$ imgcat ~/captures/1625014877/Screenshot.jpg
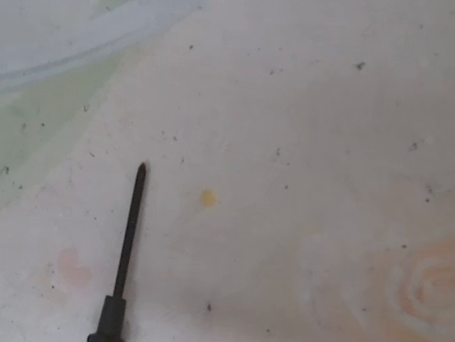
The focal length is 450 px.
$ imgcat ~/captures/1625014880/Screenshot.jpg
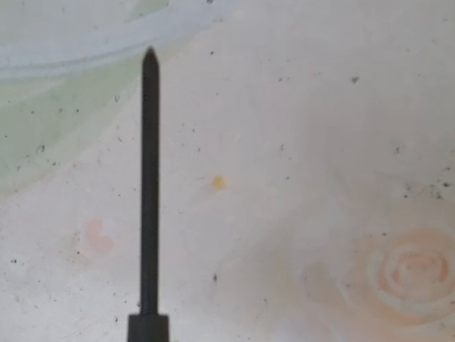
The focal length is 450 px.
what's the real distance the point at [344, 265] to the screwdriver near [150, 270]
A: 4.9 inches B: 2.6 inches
A
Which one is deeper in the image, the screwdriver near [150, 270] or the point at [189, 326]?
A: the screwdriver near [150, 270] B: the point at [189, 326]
B
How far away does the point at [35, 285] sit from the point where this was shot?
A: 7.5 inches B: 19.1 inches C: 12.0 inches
A
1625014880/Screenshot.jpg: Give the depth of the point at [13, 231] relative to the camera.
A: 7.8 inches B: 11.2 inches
A
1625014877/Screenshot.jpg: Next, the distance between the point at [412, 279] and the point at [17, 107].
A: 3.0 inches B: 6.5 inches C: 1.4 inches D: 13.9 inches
B
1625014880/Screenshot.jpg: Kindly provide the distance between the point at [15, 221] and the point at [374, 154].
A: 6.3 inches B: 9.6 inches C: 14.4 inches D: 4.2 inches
A
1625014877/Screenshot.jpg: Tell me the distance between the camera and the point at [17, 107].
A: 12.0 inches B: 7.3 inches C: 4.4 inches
B
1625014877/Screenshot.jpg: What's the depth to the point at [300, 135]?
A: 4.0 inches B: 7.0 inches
B
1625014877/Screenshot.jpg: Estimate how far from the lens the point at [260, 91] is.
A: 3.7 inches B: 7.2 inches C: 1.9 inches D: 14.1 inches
B
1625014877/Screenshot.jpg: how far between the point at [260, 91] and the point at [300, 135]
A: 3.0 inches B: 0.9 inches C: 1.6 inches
B
